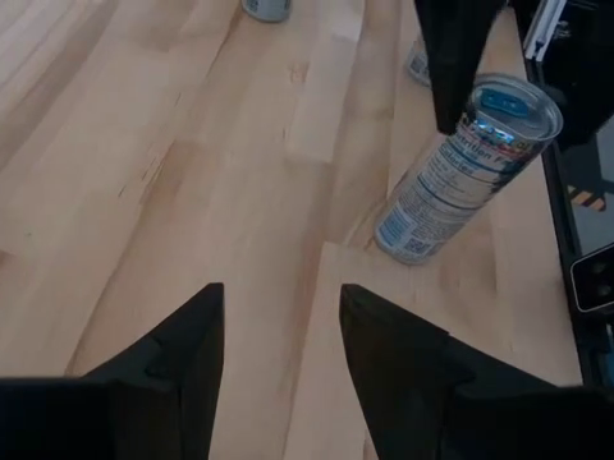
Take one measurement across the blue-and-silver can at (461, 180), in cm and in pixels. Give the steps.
Physical size ≈ 13.7 cm
Edge pixels: (402, 261), (532, 85)
Size in pixels = sqrt((532 - 402)^2 + (261 - 85)^2) = 219 px
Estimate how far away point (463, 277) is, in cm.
32.0
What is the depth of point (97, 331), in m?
0.26
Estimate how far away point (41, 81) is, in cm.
36.8
